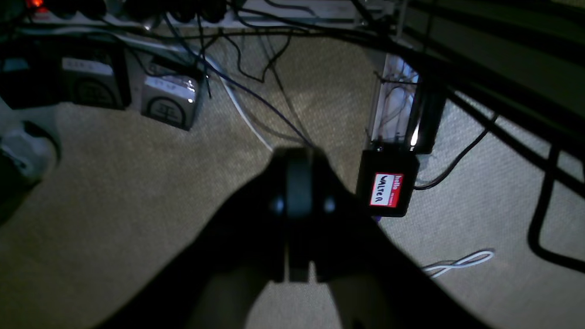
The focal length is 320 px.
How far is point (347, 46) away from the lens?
535mm

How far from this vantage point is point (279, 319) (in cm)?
85.5

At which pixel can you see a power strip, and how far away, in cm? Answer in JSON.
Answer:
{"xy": [116, 4], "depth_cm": 45.2}

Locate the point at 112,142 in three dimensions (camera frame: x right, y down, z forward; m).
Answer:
(-0.355, -0.042, 0.634)

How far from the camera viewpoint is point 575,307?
0.833 metres

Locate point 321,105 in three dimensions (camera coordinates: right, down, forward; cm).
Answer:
(5.3, -10.6, 58.8)

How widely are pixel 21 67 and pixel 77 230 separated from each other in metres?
0.389

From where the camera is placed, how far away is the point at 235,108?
586 millimetres

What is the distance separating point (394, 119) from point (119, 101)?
47.6 centimetres

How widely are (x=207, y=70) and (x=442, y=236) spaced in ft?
2.079

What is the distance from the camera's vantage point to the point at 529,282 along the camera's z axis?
0.800 meters

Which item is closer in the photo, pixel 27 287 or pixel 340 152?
pixel 340 152

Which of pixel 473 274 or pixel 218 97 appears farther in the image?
pixel 473 274

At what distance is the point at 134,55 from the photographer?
555 mm

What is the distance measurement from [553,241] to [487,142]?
333mm

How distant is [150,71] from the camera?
55.4 centimetres

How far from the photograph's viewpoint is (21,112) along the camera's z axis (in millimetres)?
610

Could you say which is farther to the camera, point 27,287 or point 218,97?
point 27,287
